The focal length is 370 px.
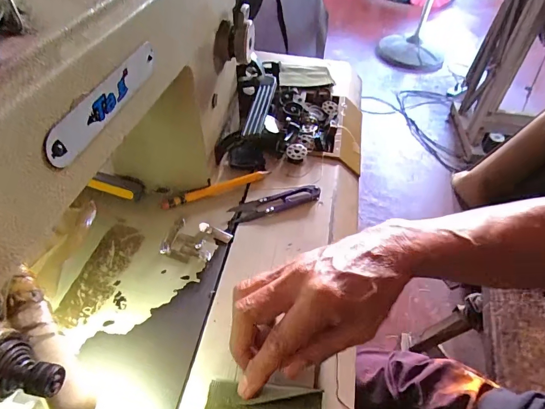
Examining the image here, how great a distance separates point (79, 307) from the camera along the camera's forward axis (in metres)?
0.306

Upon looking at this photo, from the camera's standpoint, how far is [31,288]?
19.1 cm

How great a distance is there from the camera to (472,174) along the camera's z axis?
1.504m

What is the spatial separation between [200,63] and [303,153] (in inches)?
6.62

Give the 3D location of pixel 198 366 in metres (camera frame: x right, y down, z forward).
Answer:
(-0.056, 0.124, 0.282)

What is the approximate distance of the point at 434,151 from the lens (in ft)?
5.986

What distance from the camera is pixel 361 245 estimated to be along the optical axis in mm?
274

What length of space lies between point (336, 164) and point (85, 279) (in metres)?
0.295

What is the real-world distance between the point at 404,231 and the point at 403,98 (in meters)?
2.003

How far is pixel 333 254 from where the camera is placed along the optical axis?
0.268m

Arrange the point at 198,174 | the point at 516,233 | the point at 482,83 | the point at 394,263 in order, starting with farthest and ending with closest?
the point at 482,83
the point at 198,174
the point at 516,233
the point at 394,263

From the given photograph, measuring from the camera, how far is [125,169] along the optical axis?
380 mm

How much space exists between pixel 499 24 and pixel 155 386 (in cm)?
209.6

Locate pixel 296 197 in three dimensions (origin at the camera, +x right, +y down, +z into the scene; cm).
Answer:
(2.6, -0.8, 40.2)

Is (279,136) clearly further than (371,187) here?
No

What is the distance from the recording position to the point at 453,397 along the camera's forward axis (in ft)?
1.323

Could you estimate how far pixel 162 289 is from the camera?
1.055ft

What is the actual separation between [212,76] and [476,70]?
2007 mm

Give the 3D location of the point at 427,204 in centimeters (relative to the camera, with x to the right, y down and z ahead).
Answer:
(67.6, -0.1, 161.7)

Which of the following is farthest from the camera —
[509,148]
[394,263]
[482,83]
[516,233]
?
[482,83]

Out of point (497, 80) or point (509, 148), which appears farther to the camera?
point (497, 80)

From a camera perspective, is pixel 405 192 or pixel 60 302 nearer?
pixel 60 302

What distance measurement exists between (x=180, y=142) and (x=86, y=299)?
0.533 ft
